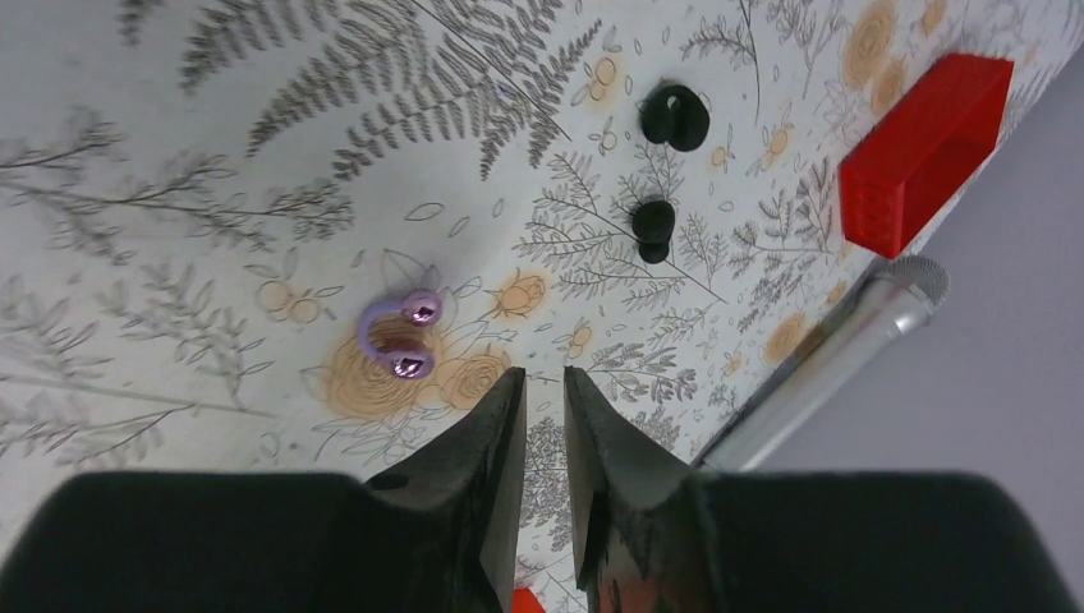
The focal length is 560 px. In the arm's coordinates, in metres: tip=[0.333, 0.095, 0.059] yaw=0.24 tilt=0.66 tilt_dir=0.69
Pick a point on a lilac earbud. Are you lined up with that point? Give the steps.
Lilac earbud: at (404, 356)
Spot straight below the gripper: (448, 287)
Error right in the picture ≈ -0.021 m
Error up in the picture ≈ -0.019 m
Picture right, in the arm's axes = (cos(yaw), sin(yaw)) = (cos(0.24), sin(0.24)) = (0.971, 0.238)
Picture up, in the arm's axes = (-sin(yaw), cos(yaw)) = (-0.238, 0.971)
Move = error right × picture right + error up × picture up = -0.021 × (0.971, 0.238) + (-0.019) × (-0.238, 0.971) = (-0.016, -0.023) m
Goal = tip + move = (0.333, 0.095) + (-0.016, -0.023) = (0.317, 0.072) m
Distance to move = √((-0.016)² + (-0.023)²) = 0.028 m
Lined up (within 0.02 m)? 0.028 ≥ 0.02, so no
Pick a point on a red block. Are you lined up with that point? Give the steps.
Red block: at (927, 146)
Spot straight below the gripper: (448, 287)
Error right in the picture ≈ 0.259 m
Error up in the picture ≈ 0.009 m
Picture right, in the arm's axes = (cos(yaw), sin(yaw)) = (cos(0.24), sin(0.24)) = (0.971, 0.238)
Picture up, in the arm's axes = (-sin(yaw), cos(yaw)) = (-0.238, 0.971)
Move = error right × picture right + error up × picture up = 0.259 × (0.971, 0.238) + 0.009 × (-0.238, 0.971) = (0.249, 0.070) m
Goal = tip + move = (0.333, 0.095) + (0.249, 0.070) = (0.582, 0.165) m
Distance to move = √(0.249² + 0.070²) = 0.259 m
Lined up (within 0.02 m)? 0.259 ≥ 0.02, so no
